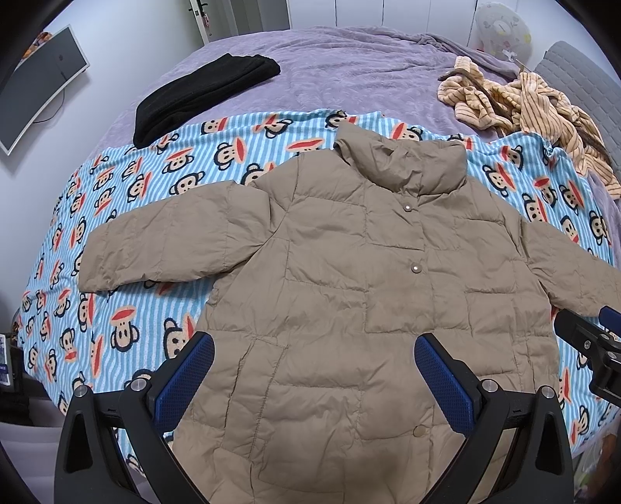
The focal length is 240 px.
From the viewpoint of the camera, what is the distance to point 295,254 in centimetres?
31.1

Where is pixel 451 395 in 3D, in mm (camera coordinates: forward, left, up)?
(71, -53, -50)

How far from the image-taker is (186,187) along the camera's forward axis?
0.39 metres

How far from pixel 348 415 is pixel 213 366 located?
161mm

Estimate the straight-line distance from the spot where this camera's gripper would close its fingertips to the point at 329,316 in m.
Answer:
0.15

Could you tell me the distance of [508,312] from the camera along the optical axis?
0.823 feet

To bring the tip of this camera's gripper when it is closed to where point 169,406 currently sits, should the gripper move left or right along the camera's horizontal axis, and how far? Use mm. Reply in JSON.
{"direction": "left", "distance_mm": 52}

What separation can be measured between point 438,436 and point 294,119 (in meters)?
0.60

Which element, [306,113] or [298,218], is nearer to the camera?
[298,218]

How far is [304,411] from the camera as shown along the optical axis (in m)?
0.22

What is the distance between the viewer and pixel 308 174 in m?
0.34

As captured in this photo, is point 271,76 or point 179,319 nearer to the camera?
point 179,319

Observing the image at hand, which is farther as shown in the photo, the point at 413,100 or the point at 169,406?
the point at 413,100

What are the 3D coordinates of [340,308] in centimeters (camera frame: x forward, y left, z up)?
(27.9, -3.3, -5.2)

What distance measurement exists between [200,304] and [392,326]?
0.26 m

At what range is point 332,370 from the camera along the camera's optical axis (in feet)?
0.76

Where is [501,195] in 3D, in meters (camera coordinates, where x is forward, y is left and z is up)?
(0.362, -0.385, 0.141)

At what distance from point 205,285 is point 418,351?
29.4 cm

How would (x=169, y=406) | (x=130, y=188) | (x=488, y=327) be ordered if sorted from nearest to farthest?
(x=169, y=406) → (x=488, y=327) → (x=130, y=188)

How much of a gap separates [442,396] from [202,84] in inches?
31.85

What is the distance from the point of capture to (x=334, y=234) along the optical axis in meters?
0.32

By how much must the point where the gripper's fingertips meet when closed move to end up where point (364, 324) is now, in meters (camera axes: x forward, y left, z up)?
(0.136, -0.060, -0.034)

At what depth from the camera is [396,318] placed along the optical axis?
0.26 m

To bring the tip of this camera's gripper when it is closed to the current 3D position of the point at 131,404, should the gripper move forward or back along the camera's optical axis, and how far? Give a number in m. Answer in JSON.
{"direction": "back", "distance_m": 0.078}

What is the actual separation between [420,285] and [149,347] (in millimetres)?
402

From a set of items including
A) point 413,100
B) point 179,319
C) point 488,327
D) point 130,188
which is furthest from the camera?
point 413,100

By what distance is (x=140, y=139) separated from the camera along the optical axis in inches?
18.17
